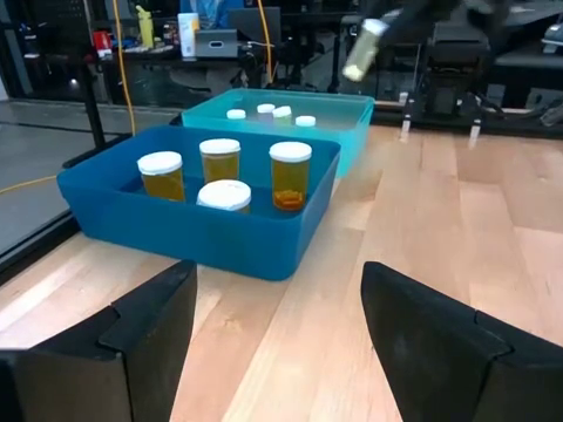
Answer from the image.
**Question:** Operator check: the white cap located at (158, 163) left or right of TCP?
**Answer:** left

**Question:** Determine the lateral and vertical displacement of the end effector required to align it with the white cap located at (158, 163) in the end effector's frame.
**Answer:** left 4.0 inches, down 1.1 inches

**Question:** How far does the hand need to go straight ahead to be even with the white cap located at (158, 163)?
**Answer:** 11.4 inches

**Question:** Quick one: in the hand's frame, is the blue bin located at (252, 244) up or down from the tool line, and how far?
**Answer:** down 2.9 inches

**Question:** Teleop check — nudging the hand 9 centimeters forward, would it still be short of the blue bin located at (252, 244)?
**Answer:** yes

